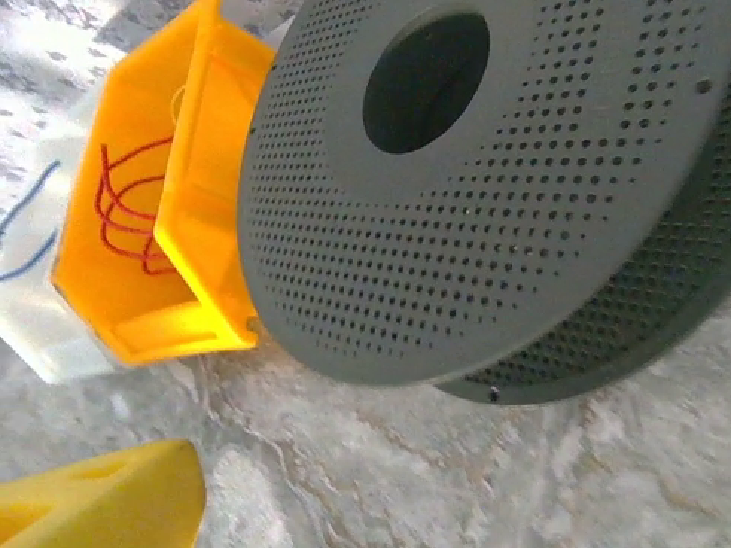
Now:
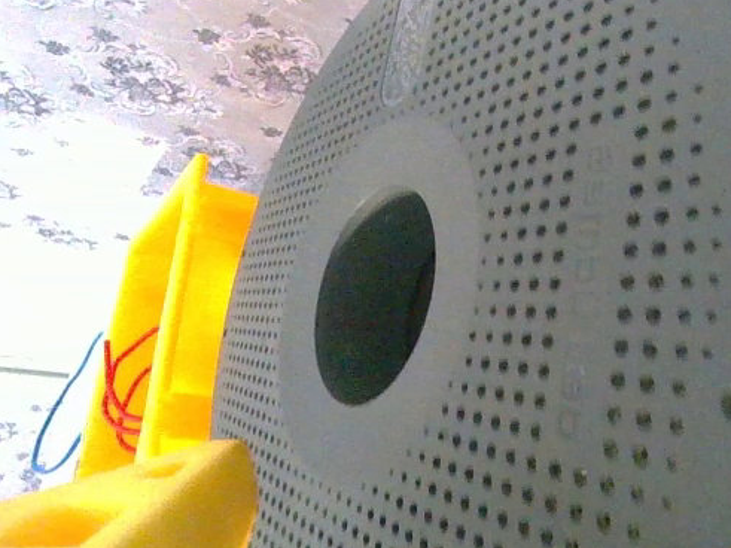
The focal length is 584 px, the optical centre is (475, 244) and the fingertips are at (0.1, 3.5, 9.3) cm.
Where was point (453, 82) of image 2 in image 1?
out of view
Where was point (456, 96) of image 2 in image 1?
out of view
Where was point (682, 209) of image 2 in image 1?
out of view
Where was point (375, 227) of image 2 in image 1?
[417, 42]
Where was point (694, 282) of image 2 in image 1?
[686, 30]
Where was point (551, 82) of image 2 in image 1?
out of view
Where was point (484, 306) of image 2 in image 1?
[535, 64]
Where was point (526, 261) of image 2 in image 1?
[571, 34]
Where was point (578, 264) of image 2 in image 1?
[610, 30]
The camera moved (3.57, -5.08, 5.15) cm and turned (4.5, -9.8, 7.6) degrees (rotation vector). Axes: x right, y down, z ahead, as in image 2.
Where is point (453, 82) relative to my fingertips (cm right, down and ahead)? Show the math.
In image 1: out of view, so can't triangulate
Estimated depth: about 13.3 cm
Right of the camera = (x - centre x) * depth / focal length = (453 - 475) * 13.3 / 584 = -0.5 cm
Down from the camera = (y - centre y) * depth / focal length = (82 - 244) * 13.3 / 584 = -3.7 cm
Offset = (right, down, depth) - fingertips = (-0.5, -3.7, 13.3) - (0.1, 3.5, 9.3) = (-0.6, -7.2, 4.0) cm
Between the fingers? no
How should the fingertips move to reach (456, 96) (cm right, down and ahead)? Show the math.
In image 1: out of view, so can't triangulate
Estimated depth: about 13.1 cm
Right of the camera = (x - centre x) * depth / focal length = (456 - 475) * 13.1 / 584 = -0.4 cm
Down from the camera = (y - centre y) * depth / focal length = (96 - 244) * 13.1 / 584 = -3.3 cm
Offset = (right, down, depth) - fingertips = (-0.4, -3.3, 13.1) - (0.1, 3.5, 9.3) = (-0.5, -6.8, 3.8) cm
Between the fingers? no
